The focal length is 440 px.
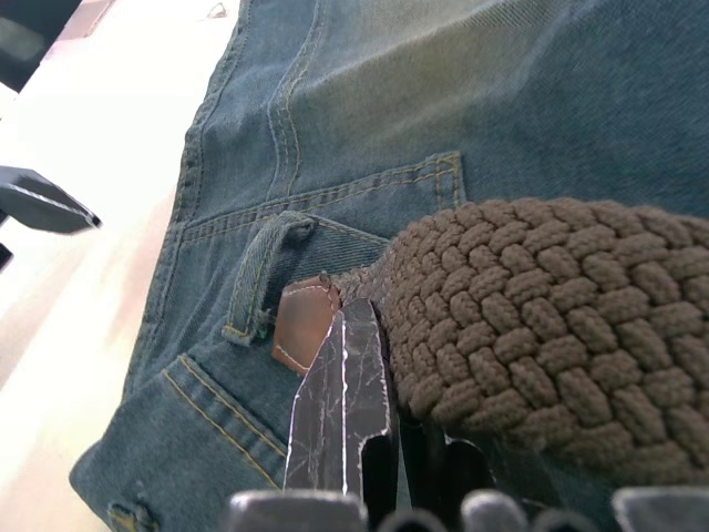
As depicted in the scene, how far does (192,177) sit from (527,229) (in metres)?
0.23

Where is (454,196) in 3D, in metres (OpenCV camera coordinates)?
(0.036, -0.024, 0.155)

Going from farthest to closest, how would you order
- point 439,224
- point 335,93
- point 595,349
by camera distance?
point 335,93, point 439,224, point 595,349

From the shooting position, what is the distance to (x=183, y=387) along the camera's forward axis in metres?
0.18

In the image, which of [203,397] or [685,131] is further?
[203,397]

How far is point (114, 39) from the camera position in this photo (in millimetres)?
457

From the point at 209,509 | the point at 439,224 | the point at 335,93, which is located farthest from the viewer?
the point at 335,93

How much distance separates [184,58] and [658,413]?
389 mm

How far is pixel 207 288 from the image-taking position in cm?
20.6

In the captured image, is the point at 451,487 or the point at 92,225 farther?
the point at 92,225

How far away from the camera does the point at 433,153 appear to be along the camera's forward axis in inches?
6.60

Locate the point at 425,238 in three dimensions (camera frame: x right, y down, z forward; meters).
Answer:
(0.013, -0.005, 0.080)

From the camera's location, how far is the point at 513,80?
6.21 inches

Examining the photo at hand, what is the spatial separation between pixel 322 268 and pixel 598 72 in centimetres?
11.6

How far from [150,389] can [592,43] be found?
21.6cm

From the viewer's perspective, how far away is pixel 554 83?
5.78 inches

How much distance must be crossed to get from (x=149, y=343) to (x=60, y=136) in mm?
312

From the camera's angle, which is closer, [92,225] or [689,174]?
[689,174]

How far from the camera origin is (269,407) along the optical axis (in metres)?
0.16

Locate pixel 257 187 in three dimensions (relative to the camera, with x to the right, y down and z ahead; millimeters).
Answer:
(-49, -39, 221)

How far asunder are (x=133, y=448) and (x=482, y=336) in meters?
0.17

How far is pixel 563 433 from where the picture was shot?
0.178 ft

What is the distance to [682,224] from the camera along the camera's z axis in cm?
6.1
